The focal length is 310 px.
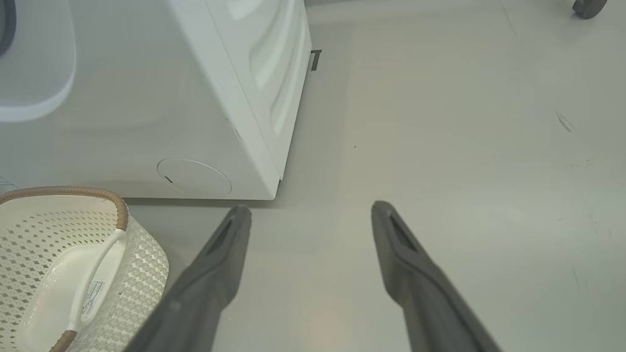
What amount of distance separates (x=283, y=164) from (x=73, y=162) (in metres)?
0.320

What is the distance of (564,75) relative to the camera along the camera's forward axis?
0.553 m

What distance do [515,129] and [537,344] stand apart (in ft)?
1.076

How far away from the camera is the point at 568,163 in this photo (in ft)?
1.486

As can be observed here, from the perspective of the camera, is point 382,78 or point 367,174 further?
point 382,78

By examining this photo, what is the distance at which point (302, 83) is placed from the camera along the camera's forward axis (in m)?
0.623

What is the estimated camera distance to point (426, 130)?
536 mm

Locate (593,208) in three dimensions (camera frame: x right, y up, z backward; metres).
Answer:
(0.384, -0.044, -0.409)

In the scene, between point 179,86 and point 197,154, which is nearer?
point 179,86

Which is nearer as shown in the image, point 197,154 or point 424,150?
point 197,154

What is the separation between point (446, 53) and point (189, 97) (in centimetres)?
55.4

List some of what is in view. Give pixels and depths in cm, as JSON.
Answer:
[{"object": "grey floor", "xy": [473, 137], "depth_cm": 51.2}, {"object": "washing machine", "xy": [164, 74], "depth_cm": 29.3}, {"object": "basket", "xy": [127, 273], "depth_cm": 35.9}]

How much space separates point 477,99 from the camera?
1.829ft

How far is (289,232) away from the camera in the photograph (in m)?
0.476

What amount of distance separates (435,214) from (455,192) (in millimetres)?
51

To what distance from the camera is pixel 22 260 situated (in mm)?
474

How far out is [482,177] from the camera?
466 mm

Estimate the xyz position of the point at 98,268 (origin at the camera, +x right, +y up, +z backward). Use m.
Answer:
(-0.232, -0.100, -0.327)
